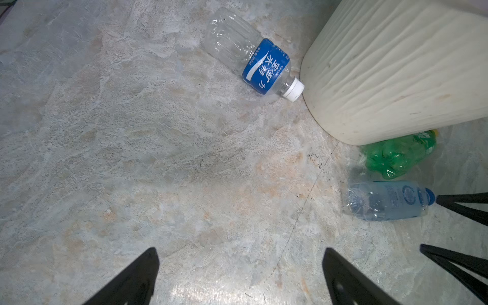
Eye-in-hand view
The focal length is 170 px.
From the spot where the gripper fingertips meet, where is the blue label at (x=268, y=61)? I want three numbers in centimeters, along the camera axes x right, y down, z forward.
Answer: (4.0, -17.5, 14.6)
